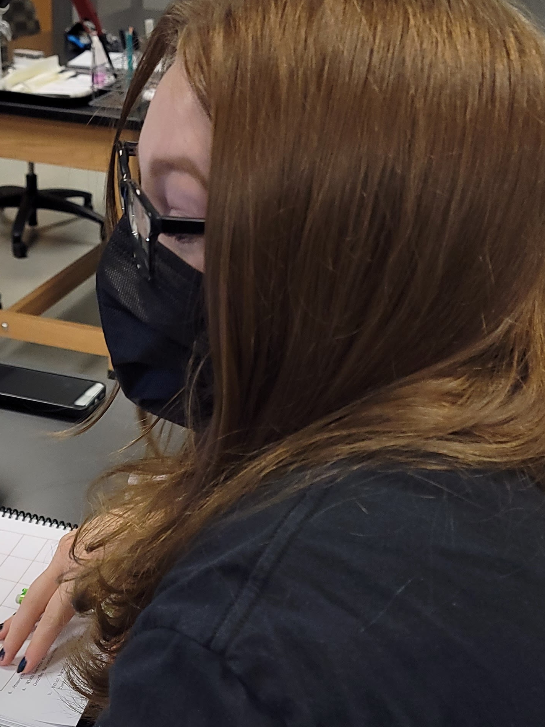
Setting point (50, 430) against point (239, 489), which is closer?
point (239, 489)

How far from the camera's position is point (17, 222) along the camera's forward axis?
12.5ft

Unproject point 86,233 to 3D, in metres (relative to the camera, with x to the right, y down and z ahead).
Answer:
(-0.76, -0.53, 4.08)

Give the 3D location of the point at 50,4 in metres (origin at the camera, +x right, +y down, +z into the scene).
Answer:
(-1.26, -2.01, 5.70)

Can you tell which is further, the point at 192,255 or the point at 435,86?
the point at 192,255

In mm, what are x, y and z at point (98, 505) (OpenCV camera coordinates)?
(-159, 130, 893)

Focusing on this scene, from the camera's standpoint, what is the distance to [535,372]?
572 mm

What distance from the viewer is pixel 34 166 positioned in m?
4.23

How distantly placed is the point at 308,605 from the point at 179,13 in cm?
41

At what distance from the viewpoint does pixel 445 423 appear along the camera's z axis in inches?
20.5

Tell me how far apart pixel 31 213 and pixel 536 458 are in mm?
3643

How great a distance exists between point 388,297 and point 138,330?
0.25 meters

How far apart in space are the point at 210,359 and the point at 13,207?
3.91 meters

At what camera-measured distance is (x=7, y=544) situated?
92 cm

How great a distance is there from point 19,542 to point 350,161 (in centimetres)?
56

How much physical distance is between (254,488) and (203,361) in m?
0.14

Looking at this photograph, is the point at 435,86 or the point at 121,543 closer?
the point at 435,86

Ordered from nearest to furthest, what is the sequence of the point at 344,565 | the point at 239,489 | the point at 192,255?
the point at 344,565 → the point at 239,489 → the point at 192,255

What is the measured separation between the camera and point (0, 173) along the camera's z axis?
478 centimetres

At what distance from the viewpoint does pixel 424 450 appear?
0.51 meters

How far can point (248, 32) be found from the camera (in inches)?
21.5

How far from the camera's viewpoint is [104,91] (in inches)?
106

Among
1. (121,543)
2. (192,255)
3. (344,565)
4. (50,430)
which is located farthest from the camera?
(50,430)
